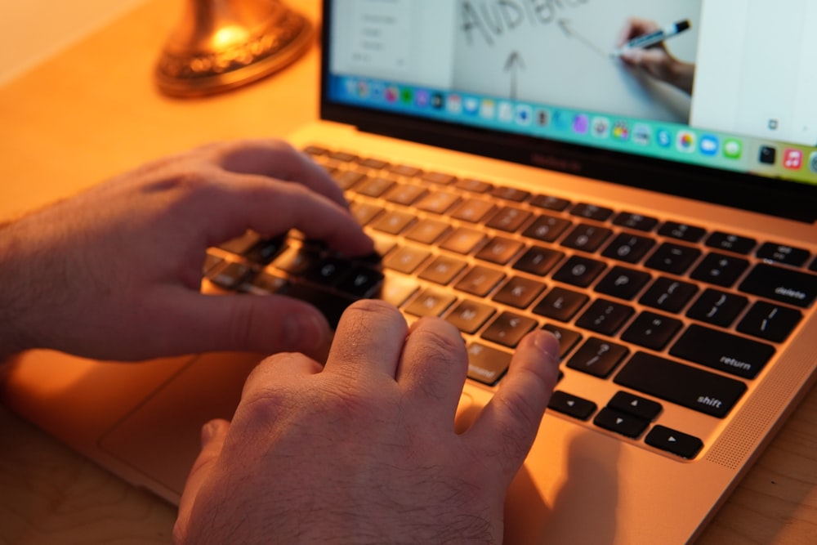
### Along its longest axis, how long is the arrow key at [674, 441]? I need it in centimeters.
about 1.7 cm

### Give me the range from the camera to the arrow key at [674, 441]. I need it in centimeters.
about 37.9 cm

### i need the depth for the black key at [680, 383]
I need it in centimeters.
about 39.6 cm

